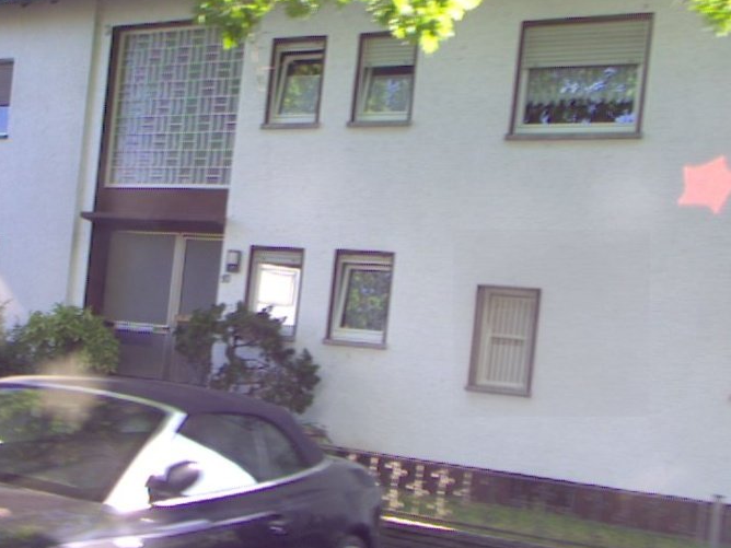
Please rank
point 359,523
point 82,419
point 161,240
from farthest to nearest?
point 161,240 > point 359,523 > point 82,419

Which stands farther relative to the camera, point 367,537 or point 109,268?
point 109,268

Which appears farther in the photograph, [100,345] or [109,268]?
[109,268]

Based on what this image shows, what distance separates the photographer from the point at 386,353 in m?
14.3

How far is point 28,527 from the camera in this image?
3747 millimetres

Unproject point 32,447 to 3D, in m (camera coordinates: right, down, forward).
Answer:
(-1.46, 0.73, 4.56)

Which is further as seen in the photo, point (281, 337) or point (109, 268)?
point (109, 268)

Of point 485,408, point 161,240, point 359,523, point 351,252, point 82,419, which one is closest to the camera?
point 82,419

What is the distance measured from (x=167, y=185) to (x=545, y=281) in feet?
18.9

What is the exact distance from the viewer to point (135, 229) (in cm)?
1636

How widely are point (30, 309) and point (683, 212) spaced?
947 centimetres

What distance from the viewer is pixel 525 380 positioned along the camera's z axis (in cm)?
1350

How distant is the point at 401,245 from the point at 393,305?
0.75 metres

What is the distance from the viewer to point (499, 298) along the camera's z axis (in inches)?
551

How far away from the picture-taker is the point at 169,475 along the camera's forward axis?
4.50 metres

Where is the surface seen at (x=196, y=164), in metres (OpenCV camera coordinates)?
(-2.54, -1.56, 16.13)

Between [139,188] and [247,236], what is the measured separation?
2232 mm

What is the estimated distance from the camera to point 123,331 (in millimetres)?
16413

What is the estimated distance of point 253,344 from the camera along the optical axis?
14.2 meters

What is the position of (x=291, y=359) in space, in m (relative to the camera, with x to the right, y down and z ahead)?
(-1.01, 1.10, 14.49)

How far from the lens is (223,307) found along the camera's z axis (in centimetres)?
1420

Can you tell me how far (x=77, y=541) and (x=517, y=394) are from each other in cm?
1011

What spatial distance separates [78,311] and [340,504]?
10.8 metres
